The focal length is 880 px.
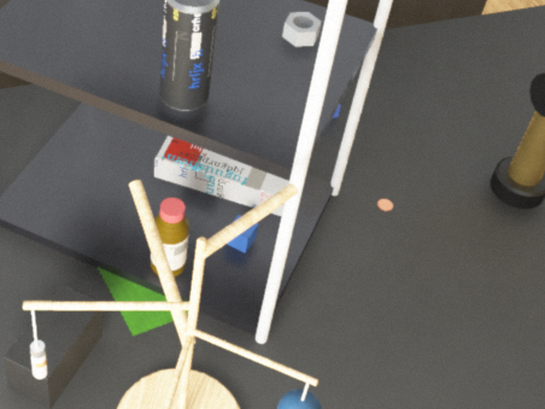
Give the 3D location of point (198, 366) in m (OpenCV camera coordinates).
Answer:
(-0.090, 0.197, 1.076)

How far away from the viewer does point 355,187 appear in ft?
4.315

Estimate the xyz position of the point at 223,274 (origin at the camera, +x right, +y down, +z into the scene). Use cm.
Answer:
(-6.4, 9.1, 115.3)

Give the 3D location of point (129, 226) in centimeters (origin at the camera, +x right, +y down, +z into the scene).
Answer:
(-19.3, 3.0, 118.5)

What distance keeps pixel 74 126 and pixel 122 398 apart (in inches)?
18.02

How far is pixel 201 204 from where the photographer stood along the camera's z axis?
1229mm

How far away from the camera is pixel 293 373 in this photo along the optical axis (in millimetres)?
820

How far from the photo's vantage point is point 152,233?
2.992 feet

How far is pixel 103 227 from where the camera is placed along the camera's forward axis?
1.177 meters

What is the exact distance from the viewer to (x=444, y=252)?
1.254m

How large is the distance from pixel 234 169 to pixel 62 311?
1.097ft

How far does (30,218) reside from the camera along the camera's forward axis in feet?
3.835

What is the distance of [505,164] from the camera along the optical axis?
4.398ft

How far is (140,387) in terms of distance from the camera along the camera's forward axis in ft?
3.376
